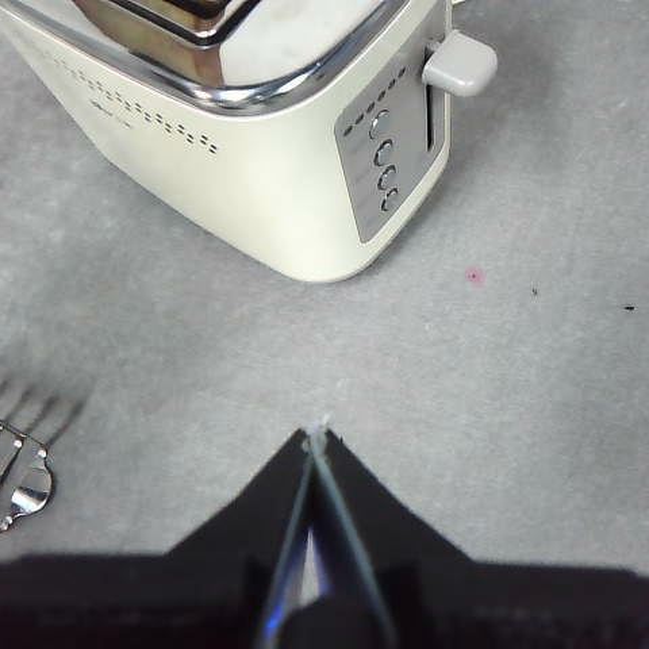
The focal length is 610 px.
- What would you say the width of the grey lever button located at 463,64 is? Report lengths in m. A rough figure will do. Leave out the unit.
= 0.03
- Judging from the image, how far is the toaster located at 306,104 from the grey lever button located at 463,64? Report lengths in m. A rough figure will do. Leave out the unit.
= 0.09
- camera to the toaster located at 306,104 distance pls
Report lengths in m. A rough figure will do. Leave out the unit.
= 0.24
